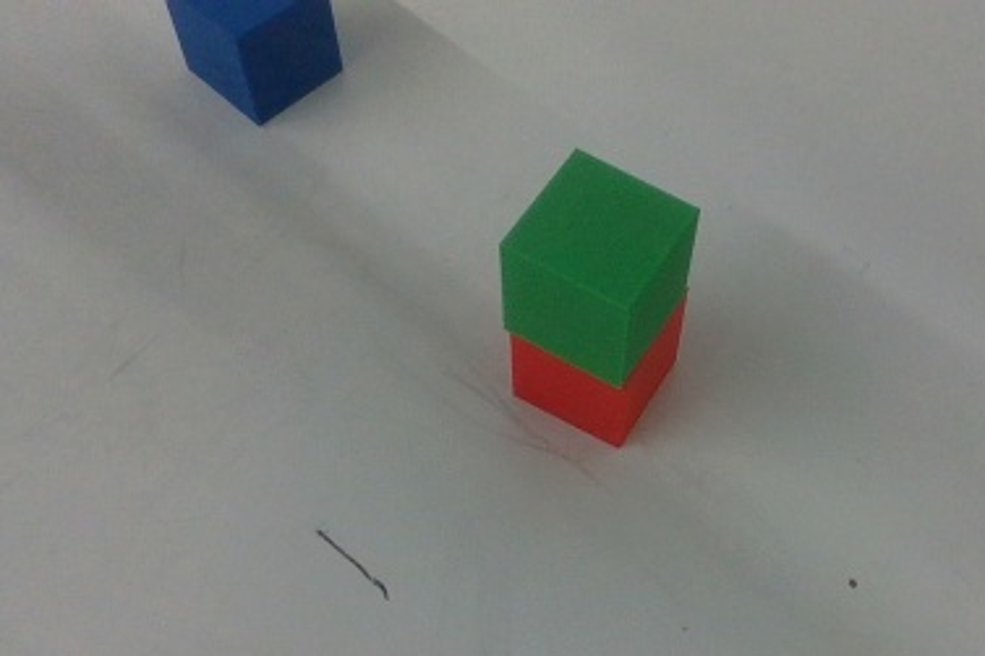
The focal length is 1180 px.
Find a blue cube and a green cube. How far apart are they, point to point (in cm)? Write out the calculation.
Blue cube: at (257, 43), depth ~ 50.5 cm
Green cube: at (594, 249), depth ~ 39.5 cm
Gap across the image ~ 18.1 cm
Depth gap = 50.5 - 39.5 = 11.0 cm
Distance = sqrt(gap across the image**2 + depth gap**2) = sqrt(18.1**2 + 11.0**2) = 21.2 cm
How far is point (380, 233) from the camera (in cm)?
51.1
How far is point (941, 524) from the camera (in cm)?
46.7
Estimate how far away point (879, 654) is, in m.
0.438
